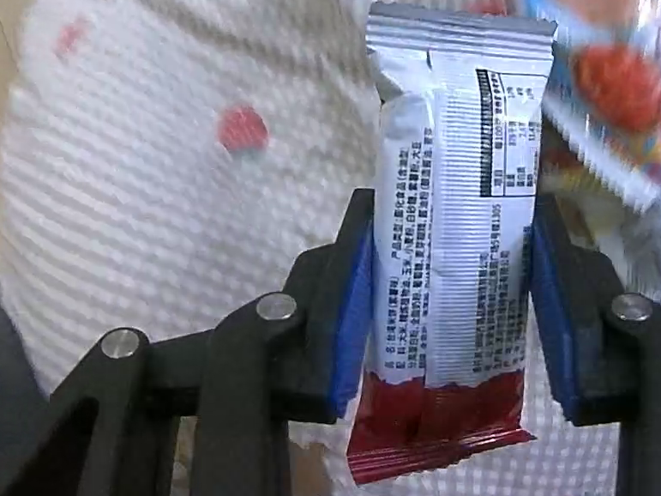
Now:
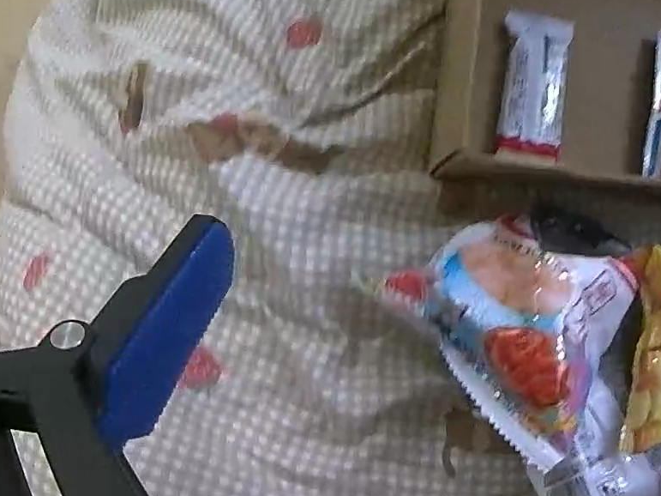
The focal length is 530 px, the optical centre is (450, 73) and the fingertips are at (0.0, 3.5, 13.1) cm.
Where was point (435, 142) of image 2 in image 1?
out of view
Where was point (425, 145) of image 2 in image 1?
out of view
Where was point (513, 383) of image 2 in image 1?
[605, 107]
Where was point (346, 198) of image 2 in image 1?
out of view
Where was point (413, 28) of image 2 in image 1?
out of view
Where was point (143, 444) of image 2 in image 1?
[177, 211]
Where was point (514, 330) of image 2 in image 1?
[606, 47]
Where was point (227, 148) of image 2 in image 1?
out of view
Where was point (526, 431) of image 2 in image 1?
[619, 164]
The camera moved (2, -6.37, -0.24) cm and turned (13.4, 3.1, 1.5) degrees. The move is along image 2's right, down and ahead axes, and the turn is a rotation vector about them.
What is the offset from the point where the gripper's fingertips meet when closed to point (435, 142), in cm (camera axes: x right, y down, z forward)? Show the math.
In image 1: out of view, so can't triangulate
Depth by eye ≈ 26.7 cm
Right of the camera = (x - centre x) × depth / focal length = (435 - 450) × 26.7 / 530 = -0.8 cm
Down from the camera = (y - centre y) × depth / focal length = (142 - 73) × 26.7 / 530 = 3.5 cm
Offset = (right, down, depth) - fingertips = (-0.8, 3.5, 26.7) - (0.0, 3.5, 13.1) = (-0.8, 0.0, 13.6) cm
Between the fingers? no
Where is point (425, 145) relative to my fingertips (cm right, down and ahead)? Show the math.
In image 1: out of view, so can't triangulate
Depth by eye ≈ 29.0 cm
Right of the camera = (x - centre x) × depth / focal length = (425 - 450) × 29.0 / 530 = -1.4 cm
Down from the camera = (y - centre y) × depth / focal length = (145 - 73) × 29.0 / 530 = 3.9 cm
Offset = (right, down, depth) - fingertips = (-1.4, 3.9, 29.0) - (0.0, 3.5, 13.1) = (-1.4, 0.4, 15.9) cm
Between the fingers? no
